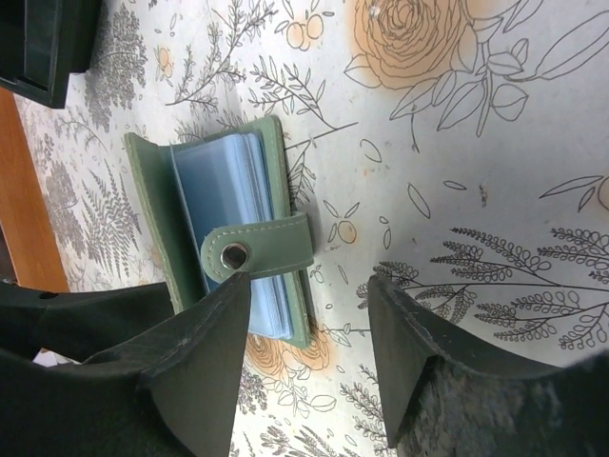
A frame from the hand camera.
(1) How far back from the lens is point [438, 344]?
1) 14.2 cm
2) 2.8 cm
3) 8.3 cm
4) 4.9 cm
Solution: 3) 8.3 cm
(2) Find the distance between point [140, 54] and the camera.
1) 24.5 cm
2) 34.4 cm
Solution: 1) 24.5 cm
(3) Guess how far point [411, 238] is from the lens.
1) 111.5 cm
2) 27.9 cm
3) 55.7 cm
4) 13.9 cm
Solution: 4) 13.9 cm
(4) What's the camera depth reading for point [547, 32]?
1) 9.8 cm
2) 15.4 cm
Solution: 1) 9.8 cm
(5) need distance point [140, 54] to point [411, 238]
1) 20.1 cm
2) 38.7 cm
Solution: 1) 20.1 cm
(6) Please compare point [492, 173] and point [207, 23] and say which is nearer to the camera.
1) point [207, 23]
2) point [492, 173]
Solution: 2) point [492, 173]
